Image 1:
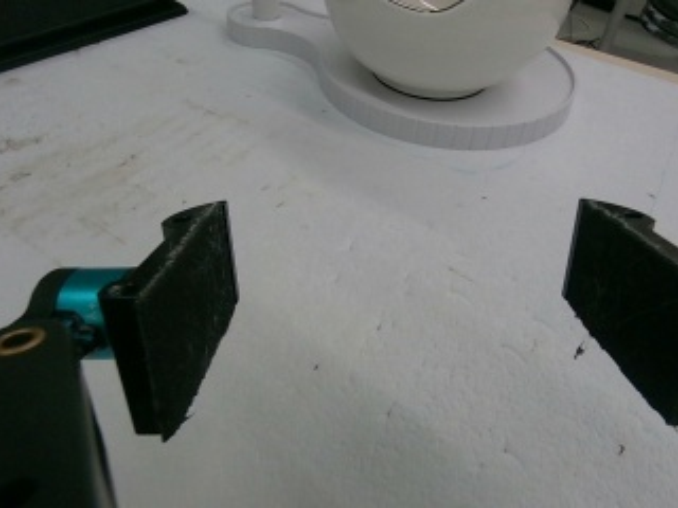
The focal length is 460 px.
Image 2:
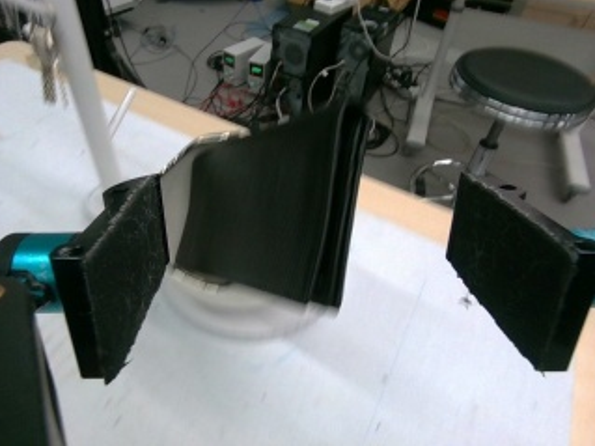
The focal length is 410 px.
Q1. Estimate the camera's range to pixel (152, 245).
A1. 4.0 inches

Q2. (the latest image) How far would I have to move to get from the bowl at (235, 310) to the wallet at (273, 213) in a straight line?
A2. 5.3 inches

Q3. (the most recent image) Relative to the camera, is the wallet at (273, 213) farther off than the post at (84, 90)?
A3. no

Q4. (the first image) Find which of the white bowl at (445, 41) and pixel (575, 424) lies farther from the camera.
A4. the white bowl at (445, 41)

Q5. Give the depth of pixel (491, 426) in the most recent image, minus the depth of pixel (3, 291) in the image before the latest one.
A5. 4.0 inches

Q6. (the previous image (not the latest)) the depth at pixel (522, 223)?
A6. 8.2 inches

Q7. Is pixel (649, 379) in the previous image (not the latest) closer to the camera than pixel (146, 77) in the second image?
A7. yes

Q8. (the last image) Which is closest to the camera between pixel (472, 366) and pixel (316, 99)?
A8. pixel (472, 366)

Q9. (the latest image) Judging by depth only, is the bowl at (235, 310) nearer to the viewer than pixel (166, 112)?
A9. yes

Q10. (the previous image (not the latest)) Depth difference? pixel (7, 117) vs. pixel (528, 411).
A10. 4.8 inches

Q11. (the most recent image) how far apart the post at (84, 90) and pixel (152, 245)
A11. 10.0 inches

